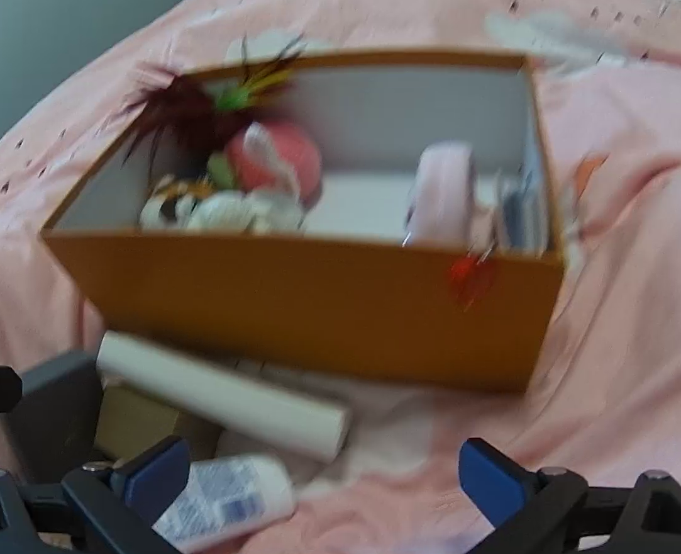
**Depth of pixel <61, 62> from the viewer?
1: 343 cm
2: 128 cm
3: 210 cm**
2: 128 cm

**Checking: how far is pixel <574, 438> from my camera right now?
1: 27 cm
2: 19 cm
3: 38 cm**
2: 19 cm

**What depth does the camera see pixel <279, 428> at?
1: 24 cm
2: 15 cm
3: 39 cm
4: 63 cm**
1: 24 cm

